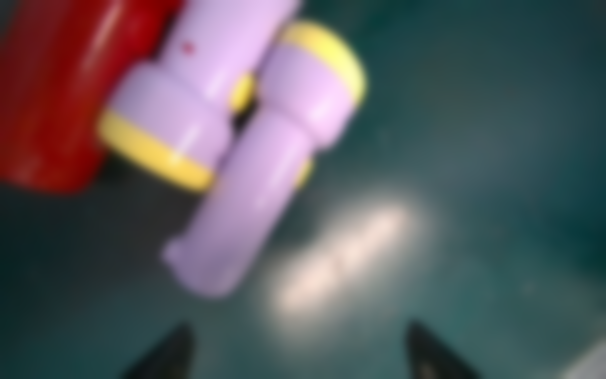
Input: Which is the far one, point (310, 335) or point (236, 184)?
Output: Point (310, 335)
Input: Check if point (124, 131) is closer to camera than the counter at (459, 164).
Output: Yes
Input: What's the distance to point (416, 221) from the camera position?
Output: 158 mm
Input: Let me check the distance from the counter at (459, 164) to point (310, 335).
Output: 163 mm
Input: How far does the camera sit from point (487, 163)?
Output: 162 mm
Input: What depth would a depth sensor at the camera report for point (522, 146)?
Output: 165 mm
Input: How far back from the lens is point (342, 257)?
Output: 151 mm
